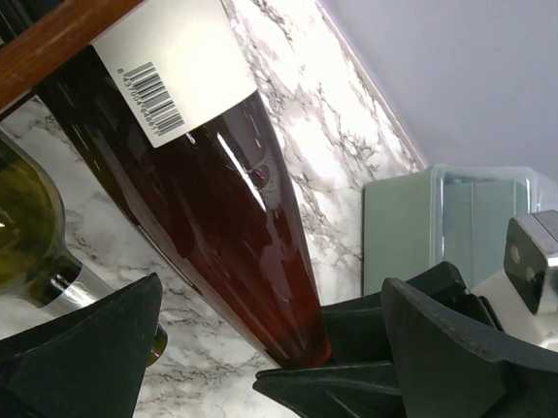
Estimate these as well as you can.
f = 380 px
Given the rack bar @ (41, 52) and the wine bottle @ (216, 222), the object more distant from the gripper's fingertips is the rack bar.
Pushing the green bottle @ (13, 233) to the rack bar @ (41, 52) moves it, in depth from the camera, closer
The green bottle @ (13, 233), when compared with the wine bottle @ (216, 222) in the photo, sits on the left.
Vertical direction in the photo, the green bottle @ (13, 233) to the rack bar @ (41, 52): up.
